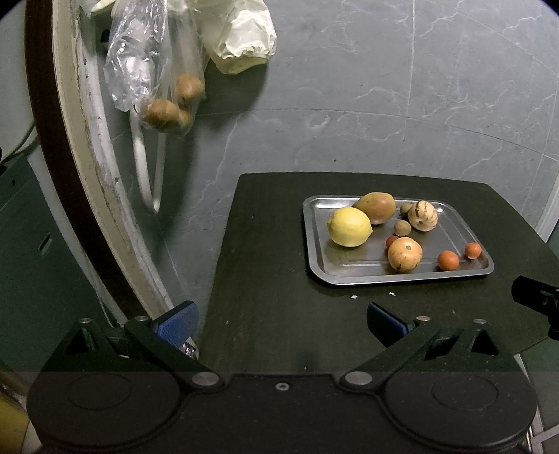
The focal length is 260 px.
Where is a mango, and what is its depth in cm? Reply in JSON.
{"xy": [375, 207], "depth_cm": 39.1}
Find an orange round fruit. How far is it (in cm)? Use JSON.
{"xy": [404, 253], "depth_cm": 31.3}
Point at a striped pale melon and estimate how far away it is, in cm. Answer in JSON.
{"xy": [423, 215], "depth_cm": 38.2}
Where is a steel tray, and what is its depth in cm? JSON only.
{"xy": [316, 244], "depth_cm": 37.3}
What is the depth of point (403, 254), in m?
0.31
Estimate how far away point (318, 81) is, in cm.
45.0
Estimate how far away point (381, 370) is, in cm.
6.2
